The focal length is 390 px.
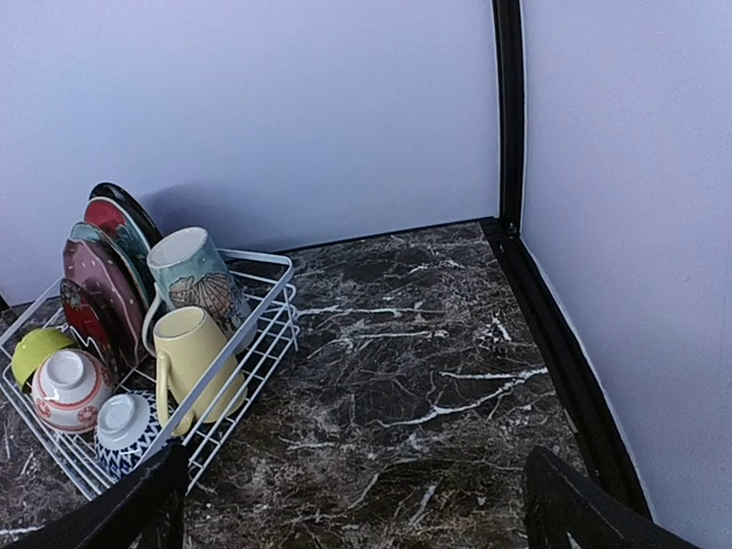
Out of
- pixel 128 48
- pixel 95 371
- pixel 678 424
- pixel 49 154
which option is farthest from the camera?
pixel 49 154

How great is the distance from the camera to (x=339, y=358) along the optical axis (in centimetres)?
44.5

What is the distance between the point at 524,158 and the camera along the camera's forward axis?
1.782ft

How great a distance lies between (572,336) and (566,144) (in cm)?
23.2

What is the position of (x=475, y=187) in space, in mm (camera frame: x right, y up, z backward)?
(194, 143, -606)

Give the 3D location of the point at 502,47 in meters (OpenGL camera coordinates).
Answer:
(0.199, 0.308, -0.444)

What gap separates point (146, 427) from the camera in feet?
1.070

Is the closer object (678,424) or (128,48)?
(678,424)

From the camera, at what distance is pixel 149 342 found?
41.4 centimetres

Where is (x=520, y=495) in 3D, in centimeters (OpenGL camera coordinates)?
(14.4, -19.1, -28.3)

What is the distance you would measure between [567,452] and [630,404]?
9.0 cm

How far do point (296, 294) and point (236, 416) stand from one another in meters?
0.201

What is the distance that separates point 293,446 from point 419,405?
13.4 cm

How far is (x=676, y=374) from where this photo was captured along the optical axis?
0.242m

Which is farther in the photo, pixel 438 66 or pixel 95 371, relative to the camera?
pixel 438 66

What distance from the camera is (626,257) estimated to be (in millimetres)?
314

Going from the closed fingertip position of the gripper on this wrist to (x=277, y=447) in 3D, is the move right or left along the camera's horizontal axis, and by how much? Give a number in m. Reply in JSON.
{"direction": "left", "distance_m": 0.080}

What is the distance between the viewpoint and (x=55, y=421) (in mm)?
334

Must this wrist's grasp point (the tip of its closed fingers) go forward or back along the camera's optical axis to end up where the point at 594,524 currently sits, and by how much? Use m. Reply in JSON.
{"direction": "back", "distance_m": 0.036}

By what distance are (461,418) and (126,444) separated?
32.9 centimetres

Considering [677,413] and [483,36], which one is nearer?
[677,413]

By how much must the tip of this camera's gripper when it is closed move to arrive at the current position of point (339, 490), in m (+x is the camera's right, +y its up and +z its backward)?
(-0.015, -0.144, -0.228)

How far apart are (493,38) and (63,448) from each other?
81.5 centimetres

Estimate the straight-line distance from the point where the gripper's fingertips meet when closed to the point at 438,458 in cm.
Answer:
27.5

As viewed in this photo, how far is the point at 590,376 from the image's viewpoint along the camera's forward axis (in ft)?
1.245

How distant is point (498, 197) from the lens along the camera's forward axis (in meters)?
0.617

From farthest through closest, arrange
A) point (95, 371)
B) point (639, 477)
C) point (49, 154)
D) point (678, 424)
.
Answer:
point (49, 154) → point (95, 371) → point (639, 477) → point (678, 424)
